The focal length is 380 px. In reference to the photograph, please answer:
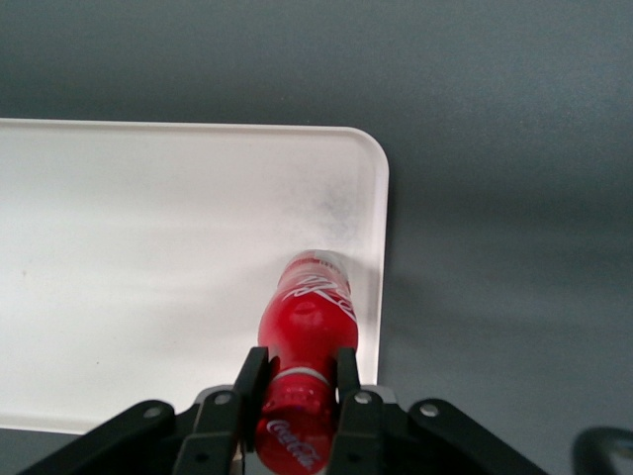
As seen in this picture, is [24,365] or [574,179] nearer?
[574,179]

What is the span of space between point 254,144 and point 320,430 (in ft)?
0.765

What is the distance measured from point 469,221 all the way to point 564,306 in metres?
0.103

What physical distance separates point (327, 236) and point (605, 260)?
0.218 m

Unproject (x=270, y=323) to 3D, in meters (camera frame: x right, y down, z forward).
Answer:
(-0.024, 0.040, 0.178)

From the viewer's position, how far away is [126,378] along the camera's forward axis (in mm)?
331

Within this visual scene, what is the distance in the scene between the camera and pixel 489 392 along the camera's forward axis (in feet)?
1.024

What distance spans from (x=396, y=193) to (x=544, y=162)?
115 millimetres

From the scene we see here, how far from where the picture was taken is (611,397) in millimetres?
306

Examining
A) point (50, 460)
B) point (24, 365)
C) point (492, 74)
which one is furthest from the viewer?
point (24, 365)

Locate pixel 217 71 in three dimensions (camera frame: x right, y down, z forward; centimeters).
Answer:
(-8.2, -13.2, 30.0)

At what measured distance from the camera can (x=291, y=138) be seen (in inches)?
11.81

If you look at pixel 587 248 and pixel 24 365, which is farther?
pixel 24 365

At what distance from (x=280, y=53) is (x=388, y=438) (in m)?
0.284

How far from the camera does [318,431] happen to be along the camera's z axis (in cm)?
12.0

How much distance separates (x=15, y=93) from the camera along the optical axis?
0.313 m

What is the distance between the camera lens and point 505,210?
29.6cm

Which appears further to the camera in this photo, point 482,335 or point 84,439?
point 482,335

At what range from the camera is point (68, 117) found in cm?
31.2

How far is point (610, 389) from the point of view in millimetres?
305

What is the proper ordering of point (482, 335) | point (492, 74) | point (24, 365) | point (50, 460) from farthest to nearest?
point (24, 365) → point (482, 335) → point (492, 74) → point (50, 460)

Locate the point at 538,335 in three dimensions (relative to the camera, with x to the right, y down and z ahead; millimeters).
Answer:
(175, 79, 305)

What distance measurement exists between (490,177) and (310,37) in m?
0.177
